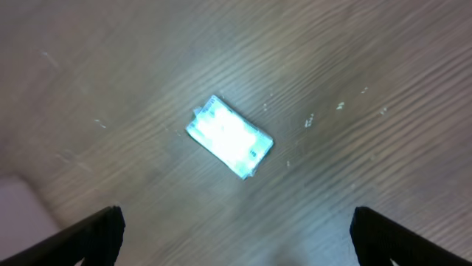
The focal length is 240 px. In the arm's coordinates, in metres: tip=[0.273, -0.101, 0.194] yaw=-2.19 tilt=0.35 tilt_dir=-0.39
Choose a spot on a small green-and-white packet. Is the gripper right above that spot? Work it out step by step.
Small green-and-white packet: at (229, 138)
Spot straight below the gripper: (247, 150)
Gap right in the picture ≈ -0.020 m
Gap up in the picture ≈ 0.014 m
Picture right, in the arm's axes = (cos(yaw), sin(yaw)) = (cos(-2.19), sin(-2.19)) = (-0.580, -0.814)
Picture up, in the arm's axes = (-sin(yaw), cos(yaw)) = (0.814, -0.580)
Move = gap right · picture right + gap up · picture up = -0.020 · (-0.580, -0.814) + 0.014 · (0.814, -0.580) = (0.023, 0.008) m
Goal = tip + move = (0.273, -0.101) + (0.023, 0.008) = (0.296, -0.093) m
Length of the move = √(0.023² + 0.008²) = 0.024 m
Lined up (within 0.02 m)? 0.024 ≥ 0.02, so no
